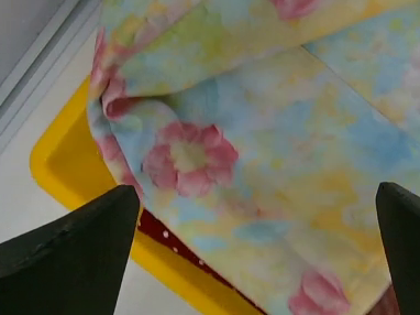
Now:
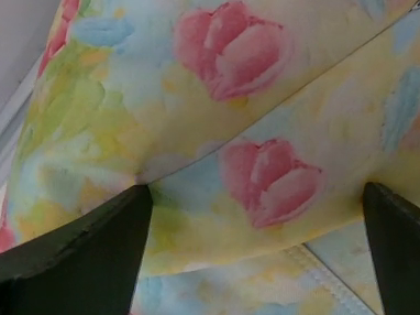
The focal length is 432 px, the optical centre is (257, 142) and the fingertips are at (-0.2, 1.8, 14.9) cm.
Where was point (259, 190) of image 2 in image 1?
out of view
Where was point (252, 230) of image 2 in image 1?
[279, 23]
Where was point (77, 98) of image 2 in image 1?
out of view
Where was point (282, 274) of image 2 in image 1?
[301, 80]
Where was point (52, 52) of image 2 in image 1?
out of view
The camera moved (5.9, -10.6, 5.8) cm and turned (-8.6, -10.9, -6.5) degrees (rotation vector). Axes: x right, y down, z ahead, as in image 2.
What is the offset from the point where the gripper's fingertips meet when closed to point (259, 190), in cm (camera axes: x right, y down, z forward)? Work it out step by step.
In image 1: out of view, so can't triangulate
Estimated depth ≈ 13.0 cm
Right of the camera = (x - centre x) * depth / focal length = (259 - 257) * 13.0 / 432 = 0.1 cm
Down from the camera = (y - centre y) * depth / focal length = (190 - 142) * 13.0 / 432 = 1.4 cm
From the fingertips = (right, down, depth) - fingertips = (0.1, 1.4, 13.0) - (-0.2, 1.8, 14.9) = (0.3, -0.4, -1.9) cm
Between the fingers? maybe
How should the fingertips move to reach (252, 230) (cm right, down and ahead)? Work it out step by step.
In image 1: (279, 23)
Lens distortion: small
Without the rotation = (279, 23) rotated by (8.6, 10.9, 6.5) degrees = (386, -47)
Disparity in y = -47 - 230 = -277 px
Pixels from centre = -47 - 142 = -189 px
Depth = (focal length * move down - pixels from centre * move ahead) / disparity = (432 * (-10.6) - (-189) * 5.8) / (-277) = (-4579.2 - (-1096.2)) / (-277) = -3483 / (-277) = 12.6 cm
Right of the camera = (x - centre x) * depth / focal length = (252 - 257) * 12.6 / 432 = -0.1 cm
Down from the camera = (y - centre y) * depth / focal length = (230 - 142) * 12.6 / 432 = 2.6 cm
From the fingertips = (right, down, depth) - fingertips = (-0.1, 2.6, 12.6) - (-0.2, 1.8, 14.9) = (0.1, 0.8, -2.3) cm
Between the fingers? maybe
